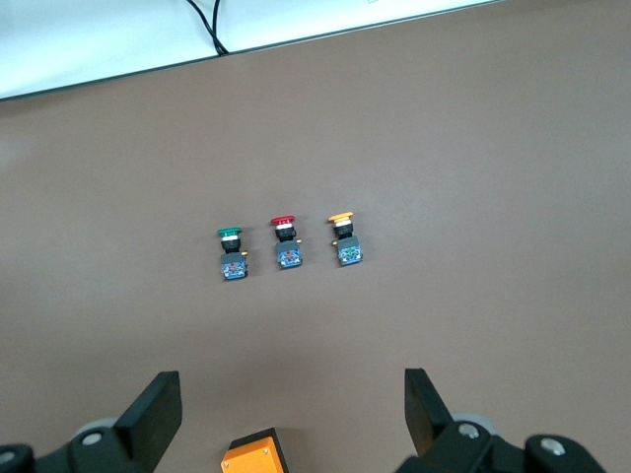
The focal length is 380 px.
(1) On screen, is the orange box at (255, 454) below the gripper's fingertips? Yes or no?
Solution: Yes.
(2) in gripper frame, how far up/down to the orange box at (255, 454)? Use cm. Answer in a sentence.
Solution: It's 28.4 cm down in the gripper's frame.
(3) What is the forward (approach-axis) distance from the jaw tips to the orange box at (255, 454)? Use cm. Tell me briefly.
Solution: About 33.6 cm, forward only.
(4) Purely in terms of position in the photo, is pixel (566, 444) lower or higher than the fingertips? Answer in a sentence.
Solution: In the photo, pixel (566, 444) appears lower than the fingertips.
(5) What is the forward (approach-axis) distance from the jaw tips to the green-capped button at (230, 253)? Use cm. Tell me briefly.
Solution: About 41.8 cm, forward only.
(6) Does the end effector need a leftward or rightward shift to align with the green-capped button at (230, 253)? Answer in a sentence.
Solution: The answer is left.
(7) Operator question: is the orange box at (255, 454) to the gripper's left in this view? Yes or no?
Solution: Yes.
